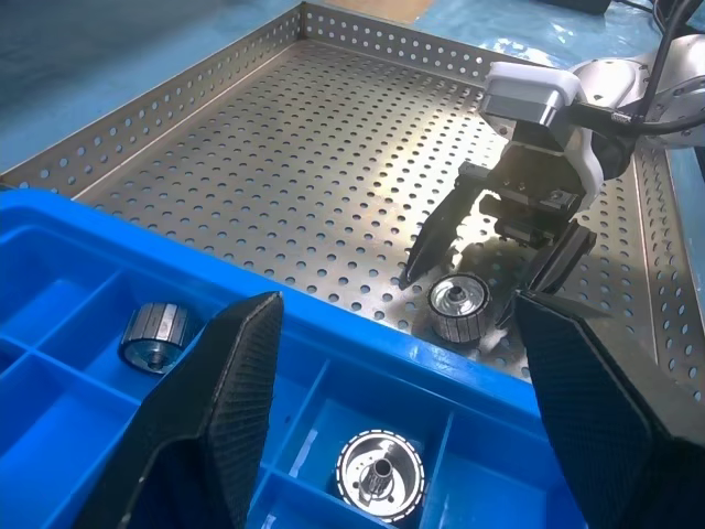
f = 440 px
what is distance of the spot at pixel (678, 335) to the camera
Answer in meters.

0.256

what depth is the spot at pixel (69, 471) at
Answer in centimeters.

17.9

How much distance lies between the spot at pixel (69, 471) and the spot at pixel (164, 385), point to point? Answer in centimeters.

15.7

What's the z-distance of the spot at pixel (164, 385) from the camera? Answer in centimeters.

6.8

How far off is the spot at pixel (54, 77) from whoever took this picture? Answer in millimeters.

412

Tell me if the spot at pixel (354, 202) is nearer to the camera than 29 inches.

Yep.

